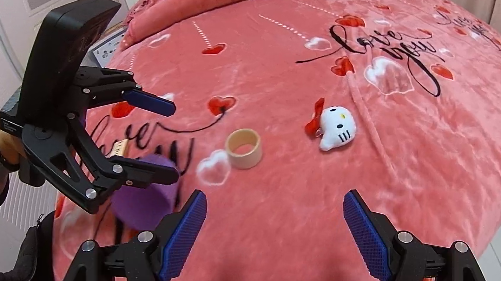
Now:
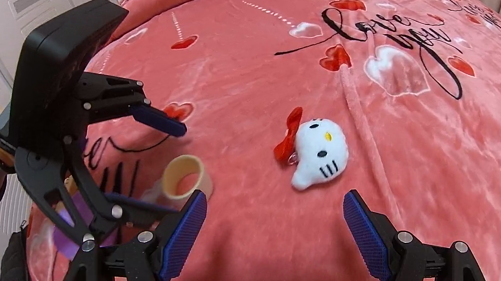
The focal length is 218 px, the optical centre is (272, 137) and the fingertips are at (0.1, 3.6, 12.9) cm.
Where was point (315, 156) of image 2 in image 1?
[335, 127]
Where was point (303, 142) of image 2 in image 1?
[326, 119]
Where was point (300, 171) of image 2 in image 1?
[325, 138]
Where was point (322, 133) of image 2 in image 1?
[339, 114]
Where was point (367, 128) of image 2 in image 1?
[367, 114]
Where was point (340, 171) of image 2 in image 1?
[351, 138]
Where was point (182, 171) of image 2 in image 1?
[243, 139]
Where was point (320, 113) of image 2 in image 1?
[335, 104]
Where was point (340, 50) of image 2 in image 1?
[346, 60]
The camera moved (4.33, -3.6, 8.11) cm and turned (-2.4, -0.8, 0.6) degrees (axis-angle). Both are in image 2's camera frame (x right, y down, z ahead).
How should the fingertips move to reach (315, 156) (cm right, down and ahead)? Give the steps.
Match in image 1: (335, 127)
Lens distortion: small
Corrected for the turn = (335, 127) rotated by (2.4, 0.8, -0.6) degrees = (338, 117)
Disparity in y = 117 - 156 = -39 px
Pixels from centre = 117 - 137 = -20 px
Depth = (focal length * move down - pixels from centre * move ahead) / disparity = (218 * (-3.6) - (-20) * 8.11) / (-39) = (-784.8 - (-162.2)) / (-39) = -622.6 / (-39) = 16.0 cm
Right of the camera = (x - centre x) * depth / focal length = (315 - 272) * 16.0 / 218 = 3.2 cm
Down from the camera = (y - centre y) * depth / focal length = (156 - 137) * 16.0 / 218 = 1.4 cm
Offset = (right, down, depth) - fingertips = (3.2, 1.4, 16.0) - (0.1, 3.6, 12.9) = (3.1, -2.2, 3.1) cm
Would closing now pinch that exact spot? no
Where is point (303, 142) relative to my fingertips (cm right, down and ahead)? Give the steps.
Match in image 1: (326, 119)
Lens distortion: small
Corrected for the turn = (326, 119) rotated by (2.4, 0.8, -0.6) degrees = (329, 109)
Disparity in y = 109 - 142 = -33 px
Pixels from centre = 109 - 137 = -28 px
Depth = (focal length * move down - pixels from centre * move ahead) / disparity = (218 * (-3.6) - (-28) * 8.11) / (-33) = (-784.8 - (-227.08)) / (-33) = -557.72 / (-33) = 16.9 cm
Right of the camera = (x - centre x) * depth / focal length = (303 - 272) * 16.9 / 218 = 2.4 cm
Down from the camera = (y - centre y) * depth / focal length = (142 - 137) * 16.9 / 218 = 0.4 cm
Offset = (right, down, depth) - fingertips = (2.4, 0.4, 16.9) - (0.1, 3.6, 12.9) = (2.3, -3.2, 4.0) cm
Would closing now pinch that exact spot? no
